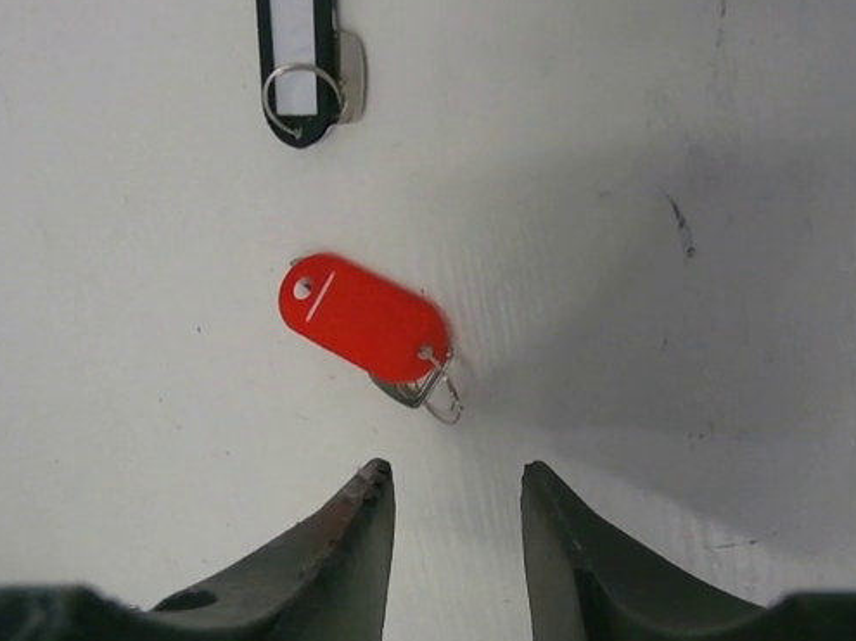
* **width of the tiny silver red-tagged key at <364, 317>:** 0.9 inches
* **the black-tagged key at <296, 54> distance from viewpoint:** 6.1 inches
